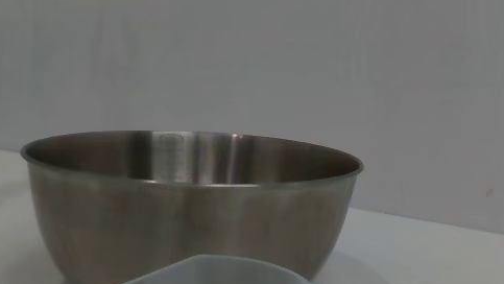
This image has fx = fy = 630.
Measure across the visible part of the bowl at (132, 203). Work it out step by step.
True size ≈ 19.8 cm
Opposite edges: (37, 222), (352, 189)
Size in the image = sqrt((352 - 37)^2 + (222 - 189)^2) = 317 px
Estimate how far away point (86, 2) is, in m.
0.819
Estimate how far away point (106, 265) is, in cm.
36.2
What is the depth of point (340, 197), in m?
0.404
